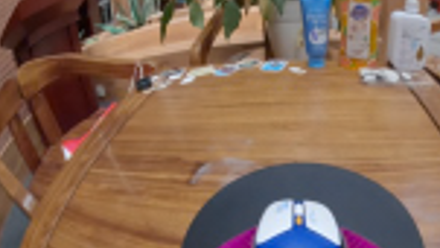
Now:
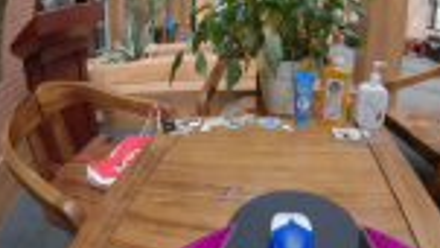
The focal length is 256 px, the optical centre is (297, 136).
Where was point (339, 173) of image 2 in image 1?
[377, 131]
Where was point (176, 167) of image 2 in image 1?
[137, 135]
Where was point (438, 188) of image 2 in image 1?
out of view
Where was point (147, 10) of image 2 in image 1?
out of view
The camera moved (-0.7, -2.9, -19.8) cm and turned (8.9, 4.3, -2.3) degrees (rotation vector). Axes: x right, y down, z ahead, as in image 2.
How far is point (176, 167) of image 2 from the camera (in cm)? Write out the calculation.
In image 1: (137, 135)
Lens distortion: too large to triangulate
Depth by eye ≈ 51.9 cm
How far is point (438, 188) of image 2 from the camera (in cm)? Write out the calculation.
In image 1: out of view, so can't triangulate
Depth by eye ≈ 77.2 cm
